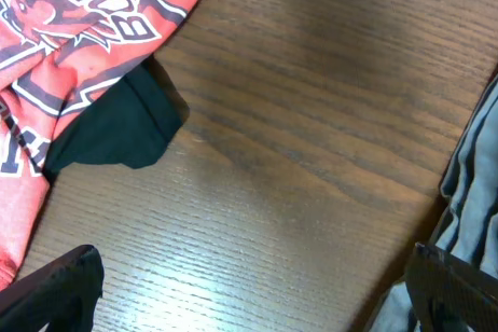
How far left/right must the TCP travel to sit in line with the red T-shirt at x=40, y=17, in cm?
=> 11.8 centimetres left
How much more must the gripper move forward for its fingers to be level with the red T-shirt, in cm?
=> around 13.1 centimetres
